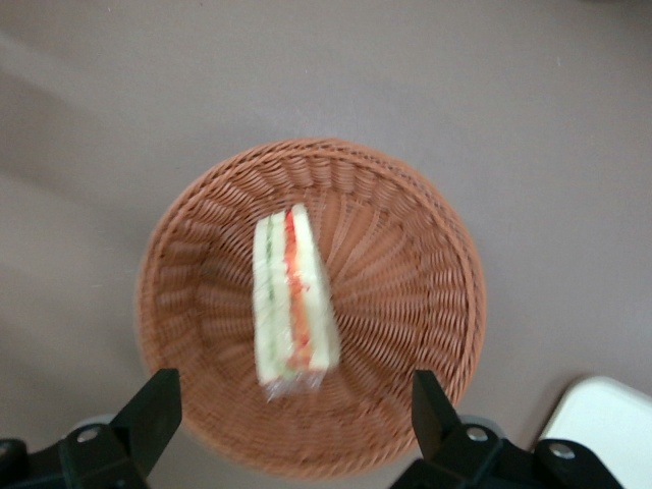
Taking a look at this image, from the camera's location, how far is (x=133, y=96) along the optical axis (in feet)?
1.192

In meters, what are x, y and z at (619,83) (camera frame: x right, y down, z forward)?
(0.272, -0.156, 0.367)

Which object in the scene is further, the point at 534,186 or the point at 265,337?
the point at 534,186

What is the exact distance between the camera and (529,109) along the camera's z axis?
36.9 centimetres

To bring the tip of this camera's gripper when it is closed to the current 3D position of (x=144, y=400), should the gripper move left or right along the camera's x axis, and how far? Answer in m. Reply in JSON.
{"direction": "left", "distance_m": 0.045}

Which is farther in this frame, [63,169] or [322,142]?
[63,169]

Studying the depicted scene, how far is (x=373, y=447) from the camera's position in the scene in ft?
1.145

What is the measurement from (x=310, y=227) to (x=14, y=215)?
287 millimetres

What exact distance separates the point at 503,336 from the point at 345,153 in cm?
24.1

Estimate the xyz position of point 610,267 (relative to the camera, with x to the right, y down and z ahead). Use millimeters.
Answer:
(277, 17, 386)

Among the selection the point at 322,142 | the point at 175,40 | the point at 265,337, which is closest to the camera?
the point at 265,337

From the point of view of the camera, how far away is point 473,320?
12.89 inches

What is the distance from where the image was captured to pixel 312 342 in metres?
0.273

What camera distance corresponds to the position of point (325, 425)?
0.372m

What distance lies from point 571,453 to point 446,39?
1.199 feet

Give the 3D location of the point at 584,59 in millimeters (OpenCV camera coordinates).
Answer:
(237, -177, 364)

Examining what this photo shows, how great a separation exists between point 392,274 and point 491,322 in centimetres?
11.5

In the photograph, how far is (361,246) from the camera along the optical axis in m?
0.365

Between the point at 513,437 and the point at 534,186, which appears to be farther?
the point at 513,437

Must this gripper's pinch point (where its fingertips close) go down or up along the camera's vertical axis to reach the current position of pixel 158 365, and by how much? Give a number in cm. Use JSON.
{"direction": "down", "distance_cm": 4.6}

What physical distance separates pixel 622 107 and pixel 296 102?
1.004 feet

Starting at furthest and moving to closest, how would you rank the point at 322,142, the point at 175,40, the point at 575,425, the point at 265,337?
the point at 575,425 > the point at 175,40 > the point at 322,142 > the point at 265,337

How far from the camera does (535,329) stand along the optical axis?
1.283 feet

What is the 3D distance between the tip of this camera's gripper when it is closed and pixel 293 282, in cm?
14.0

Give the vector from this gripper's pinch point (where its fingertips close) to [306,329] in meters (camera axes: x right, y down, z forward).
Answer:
(-0.004, 0.004, 0.114)

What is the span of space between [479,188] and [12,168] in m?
0.441

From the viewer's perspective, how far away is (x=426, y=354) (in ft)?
1.213
